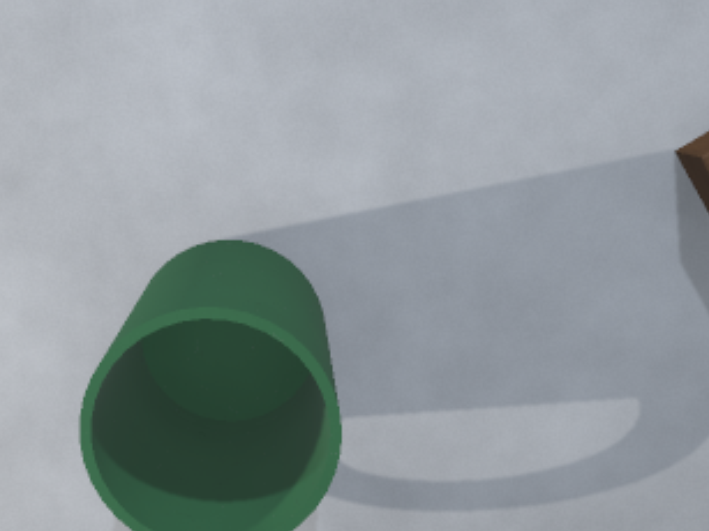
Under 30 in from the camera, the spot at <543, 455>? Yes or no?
Yes
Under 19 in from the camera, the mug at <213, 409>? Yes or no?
Yes
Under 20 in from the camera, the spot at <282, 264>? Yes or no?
Yes
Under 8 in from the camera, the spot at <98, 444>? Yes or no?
No
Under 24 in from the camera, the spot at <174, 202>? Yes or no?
Yes
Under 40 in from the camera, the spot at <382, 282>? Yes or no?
Yes
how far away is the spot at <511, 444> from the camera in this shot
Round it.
Approx. 15 in
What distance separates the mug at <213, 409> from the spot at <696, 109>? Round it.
Approx. 7 in
